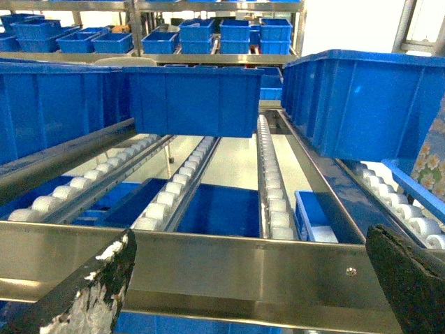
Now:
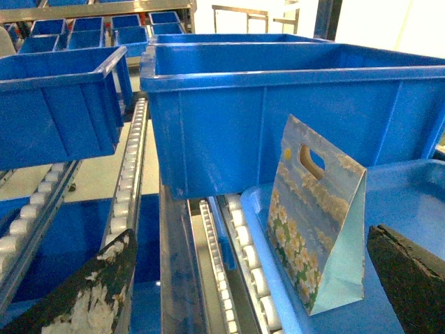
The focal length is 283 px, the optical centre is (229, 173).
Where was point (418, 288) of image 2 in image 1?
on the gripper
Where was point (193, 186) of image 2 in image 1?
[340, 149]
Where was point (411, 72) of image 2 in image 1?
out of view
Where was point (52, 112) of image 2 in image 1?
[220, 93]
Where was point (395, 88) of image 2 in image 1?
out of view
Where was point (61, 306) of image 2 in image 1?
on the gripper
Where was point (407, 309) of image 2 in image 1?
on the gripper
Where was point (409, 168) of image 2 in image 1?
out of view
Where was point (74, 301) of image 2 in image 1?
on the gripper
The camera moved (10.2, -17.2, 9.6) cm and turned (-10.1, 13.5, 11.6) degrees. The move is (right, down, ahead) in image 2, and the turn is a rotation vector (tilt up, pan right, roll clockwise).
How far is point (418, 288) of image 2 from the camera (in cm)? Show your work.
Match in image 1: it moves with the camera, so can't triangulate
Depth ≈ 7.6 cm
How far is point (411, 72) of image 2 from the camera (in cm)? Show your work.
Match in image 1: out of view, so can't triangulate
Depth ≈ 37.1 cm
